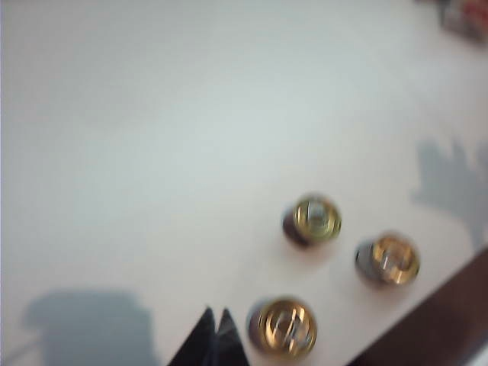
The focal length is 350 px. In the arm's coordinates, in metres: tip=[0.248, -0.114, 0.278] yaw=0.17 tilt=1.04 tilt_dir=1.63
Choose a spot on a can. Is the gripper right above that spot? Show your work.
Can: pixel (282, 323)
Going straight down, the gripper lands at: (186, 364)
Error right in the image ≈ 0.082 m
Error up in the image ≈ 0.034 m
Image right, in the arm's axes = (cos(yaw), sin(yaw)) = (cos(0.17), sin(0.17)) = (0.986, 0.169)
Image up, in the arm's axes = (-sin(yaw), cos(yaw)) = (-0.169, 0.986)
Move = error right × image right + error up × image up = 0.082 × (0.986, 0.169) + 0.034 × (-0.169, 0.986) = (0.075, 0.047) m
Target = tip + move = (0.248, -0.114) + (0.075, 0.047) = (0.323, -0.067) m
Length of the move = √(0.075² + 0.047²) = 0.089 m
Lined up (within 0.02 m)? 0.089 ≥ 0.02, so no
